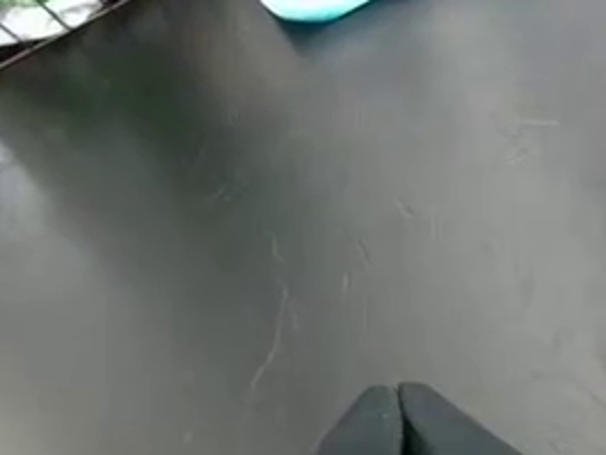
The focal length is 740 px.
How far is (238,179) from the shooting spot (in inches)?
13.45

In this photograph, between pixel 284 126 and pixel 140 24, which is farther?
pixel 140 24

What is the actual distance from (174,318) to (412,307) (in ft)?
0.343

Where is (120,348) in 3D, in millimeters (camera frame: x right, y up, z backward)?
(-79, -53, -319)

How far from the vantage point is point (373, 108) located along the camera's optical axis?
331mm

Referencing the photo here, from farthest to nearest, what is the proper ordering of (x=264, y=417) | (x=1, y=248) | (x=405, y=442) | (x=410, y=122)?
(x=1, y=248) → (x=410, y=122) → (x=264, y=417) → (x=405, y=442)

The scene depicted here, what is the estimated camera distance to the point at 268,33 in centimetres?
38.5

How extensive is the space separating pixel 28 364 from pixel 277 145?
151 millimetres

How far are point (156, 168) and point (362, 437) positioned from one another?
300mm

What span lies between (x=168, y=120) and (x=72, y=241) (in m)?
0.077

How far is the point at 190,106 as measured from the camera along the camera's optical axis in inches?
15.03

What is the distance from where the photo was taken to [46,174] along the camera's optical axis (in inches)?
15.78

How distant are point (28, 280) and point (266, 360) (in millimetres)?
146

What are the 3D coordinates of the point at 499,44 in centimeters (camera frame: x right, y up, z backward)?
(8.4, 7.7, -32.1)

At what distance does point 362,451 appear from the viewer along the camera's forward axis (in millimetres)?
79

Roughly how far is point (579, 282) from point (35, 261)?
0.839ft

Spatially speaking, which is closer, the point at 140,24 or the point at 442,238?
the point at 442,238

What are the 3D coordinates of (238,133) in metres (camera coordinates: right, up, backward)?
(-0.030, 0.043, -0.357)

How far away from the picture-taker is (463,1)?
1.126ft

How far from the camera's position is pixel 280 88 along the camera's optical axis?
0.361m

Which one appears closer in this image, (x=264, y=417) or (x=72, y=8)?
(x=264, y=417)

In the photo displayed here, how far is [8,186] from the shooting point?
0.409m

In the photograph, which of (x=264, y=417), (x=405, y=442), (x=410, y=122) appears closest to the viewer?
(x=405, y=442)
